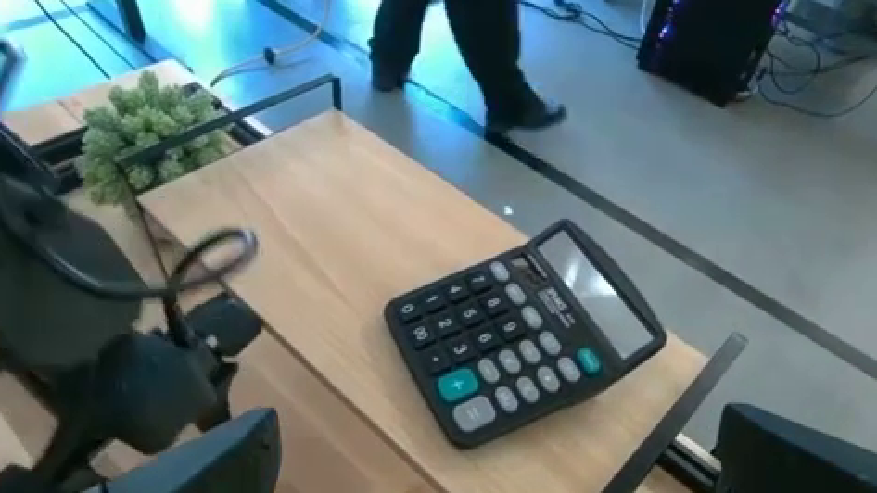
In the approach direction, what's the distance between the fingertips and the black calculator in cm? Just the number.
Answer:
26.6
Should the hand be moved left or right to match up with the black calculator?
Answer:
right
